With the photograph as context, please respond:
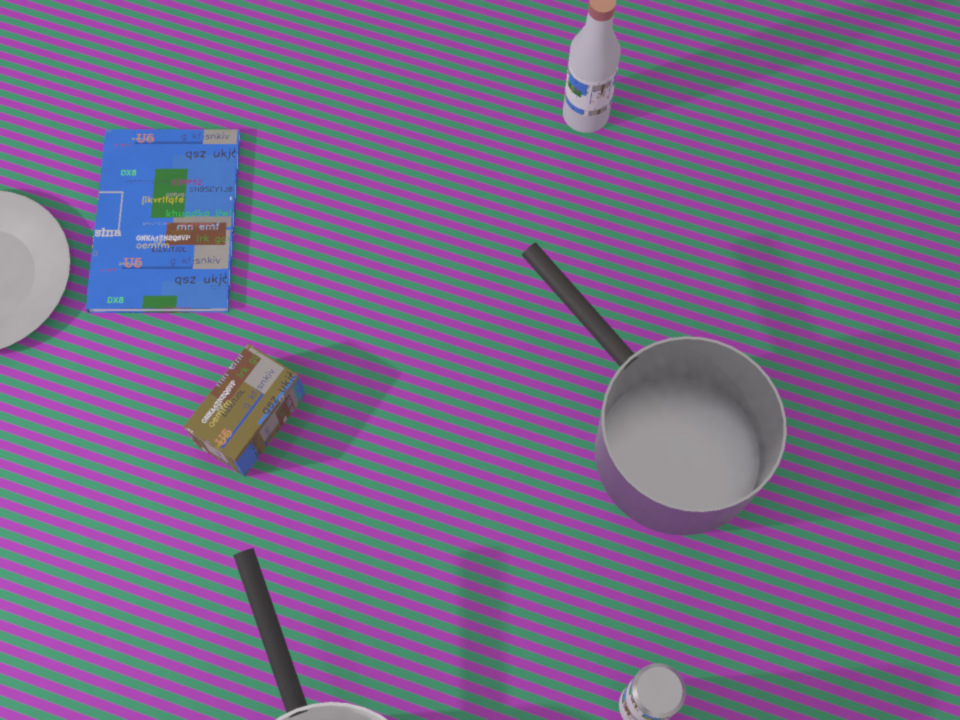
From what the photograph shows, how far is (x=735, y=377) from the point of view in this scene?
1.495 metres

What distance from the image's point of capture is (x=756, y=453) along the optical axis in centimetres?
151.8

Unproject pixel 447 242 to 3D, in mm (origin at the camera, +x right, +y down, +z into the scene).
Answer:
(-40, -145, 1620)

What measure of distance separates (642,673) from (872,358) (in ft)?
1.690

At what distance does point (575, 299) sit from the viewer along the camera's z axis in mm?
1449

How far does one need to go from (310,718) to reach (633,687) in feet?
1.104

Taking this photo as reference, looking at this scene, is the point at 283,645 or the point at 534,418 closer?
the point at 283,645

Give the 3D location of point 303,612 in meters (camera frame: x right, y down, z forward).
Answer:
(-0.196, 0.280, 1.451)

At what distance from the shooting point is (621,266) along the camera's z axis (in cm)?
161.0

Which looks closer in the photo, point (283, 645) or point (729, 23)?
point (283, 645)

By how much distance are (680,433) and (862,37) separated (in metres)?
0.618

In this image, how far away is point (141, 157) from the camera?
1647 millimetres

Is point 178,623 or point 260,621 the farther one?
point 178,623

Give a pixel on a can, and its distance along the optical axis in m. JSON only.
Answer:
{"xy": [653, 694], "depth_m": 1.290}

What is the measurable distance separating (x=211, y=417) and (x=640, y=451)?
19.34 inches

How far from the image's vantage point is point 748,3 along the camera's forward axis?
1754mm

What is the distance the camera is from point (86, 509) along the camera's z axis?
149.3cm

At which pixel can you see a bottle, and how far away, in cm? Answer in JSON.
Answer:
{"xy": [592, 70], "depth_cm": 155.0}

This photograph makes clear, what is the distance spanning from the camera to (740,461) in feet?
4.969
